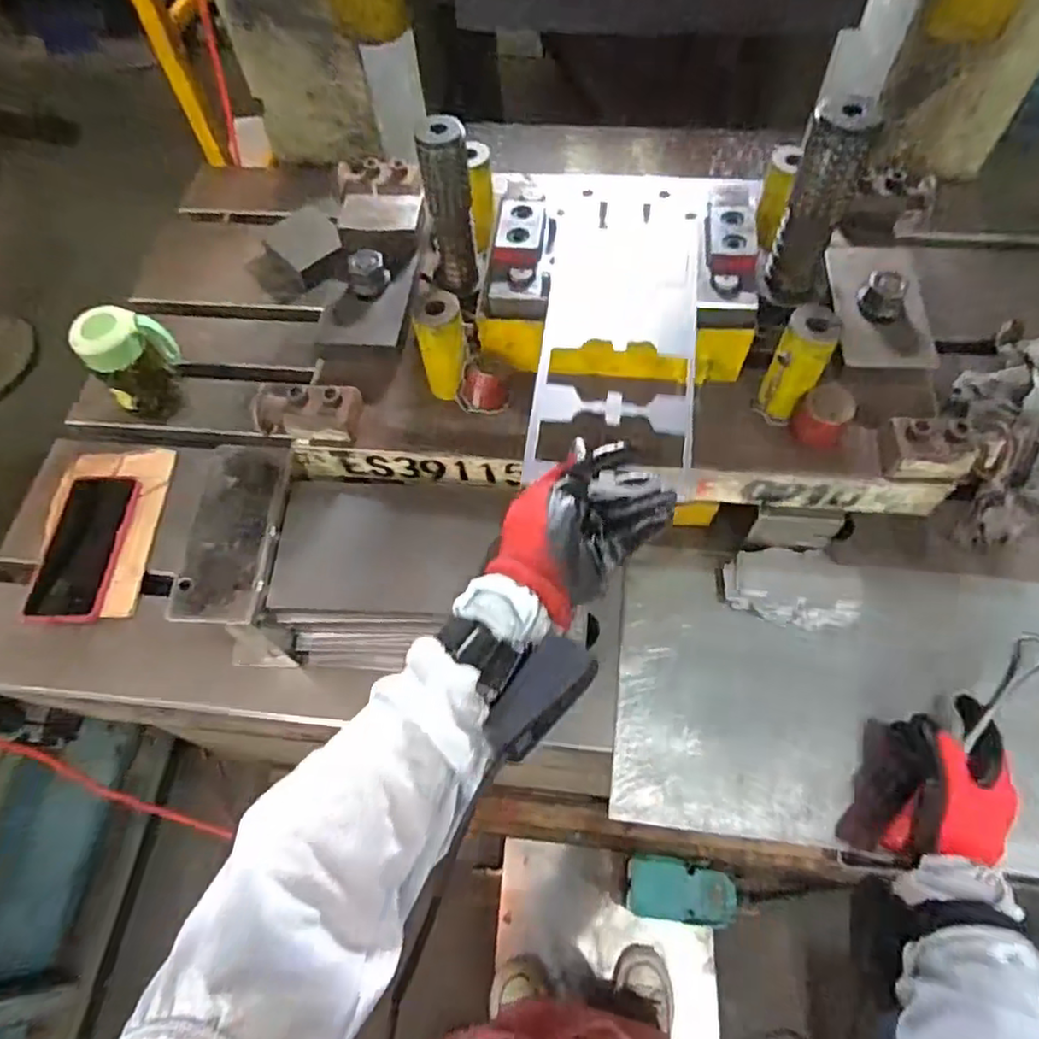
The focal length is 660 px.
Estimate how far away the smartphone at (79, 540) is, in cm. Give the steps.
Opposite edges: (107, 477), (57, 618)
True span across the view ≈ 15.6 cm
Span in the image = √((107 − 57)² + (618 − 477)²) = 150 px
Distance from the camera = focal length × true span / span in the image = 660 × 15.6 / 150 = 68.6 cm
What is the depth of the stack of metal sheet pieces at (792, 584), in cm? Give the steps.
Opposite edges: (721, 584), (863, 594)
True span across the view ≈ 13.5 cm
Span in the image = √((863 − 721)² + (594 − 584)²) = 142 px
Distance from the camera = focal length × true span / span in the image = 660 × 13.5 / 142 = 62.7 cm
